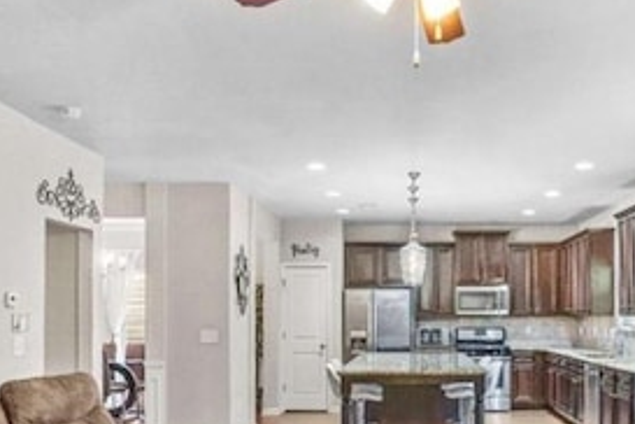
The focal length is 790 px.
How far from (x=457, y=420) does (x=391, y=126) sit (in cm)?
329

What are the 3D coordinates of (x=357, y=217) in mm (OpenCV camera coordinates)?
(572, 98, 10946)

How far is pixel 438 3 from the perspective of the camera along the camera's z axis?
96.4 inches

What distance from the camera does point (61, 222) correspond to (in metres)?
6.10

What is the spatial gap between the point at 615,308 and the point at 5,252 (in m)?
6.57

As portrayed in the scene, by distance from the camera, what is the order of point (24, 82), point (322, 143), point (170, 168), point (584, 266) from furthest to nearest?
1. point (584, 266)
2. point (170, 168)
3. point (322, 143)
4. point (24, 82)

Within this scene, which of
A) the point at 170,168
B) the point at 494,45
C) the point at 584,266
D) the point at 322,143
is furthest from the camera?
the point at 584,266

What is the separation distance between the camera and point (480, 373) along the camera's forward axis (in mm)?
6269

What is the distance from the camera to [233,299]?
319 inches

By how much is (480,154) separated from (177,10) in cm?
341

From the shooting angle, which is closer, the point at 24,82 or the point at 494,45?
the point at 494,45

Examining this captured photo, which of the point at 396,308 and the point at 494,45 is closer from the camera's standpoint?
the point at 494,45

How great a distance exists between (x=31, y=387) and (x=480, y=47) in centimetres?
299

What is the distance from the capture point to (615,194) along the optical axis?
8.44 m

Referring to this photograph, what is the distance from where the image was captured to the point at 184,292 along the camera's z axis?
319 inches

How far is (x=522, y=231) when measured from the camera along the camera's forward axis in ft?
37.0

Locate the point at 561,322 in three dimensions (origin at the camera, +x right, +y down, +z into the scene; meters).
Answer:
(3.54, 1.59, 10.97)

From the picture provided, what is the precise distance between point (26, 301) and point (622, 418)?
5014mm

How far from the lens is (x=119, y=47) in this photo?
4.16 meters

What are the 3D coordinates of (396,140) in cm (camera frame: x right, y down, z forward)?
(61, -52, 602)

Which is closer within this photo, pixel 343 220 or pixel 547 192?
pixel 547 192

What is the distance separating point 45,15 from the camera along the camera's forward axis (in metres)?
3.78

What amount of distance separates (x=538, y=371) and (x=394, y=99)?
22.1 feet
